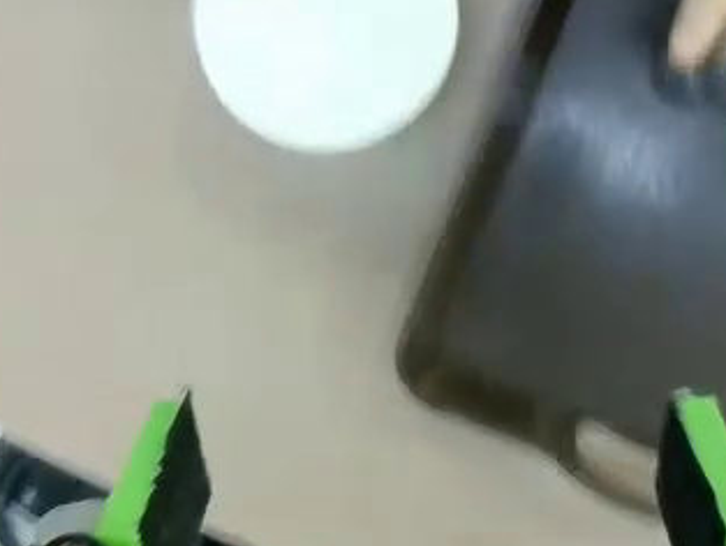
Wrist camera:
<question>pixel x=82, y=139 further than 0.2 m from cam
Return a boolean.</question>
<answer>True</answer>
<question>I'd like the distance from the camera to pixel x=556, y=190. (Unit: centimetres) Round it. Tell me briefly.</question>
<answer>The depth of pixel x=556, y=190 is 39 cm.</answer>
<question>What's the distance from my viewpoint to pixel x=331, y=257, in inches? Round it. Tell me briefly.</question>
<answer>The distance from the camera to pixel x=331, y=257 is 16 in.</answer>
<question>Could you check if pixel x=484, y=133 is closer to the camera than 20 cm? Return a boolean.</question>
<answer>False</answer>
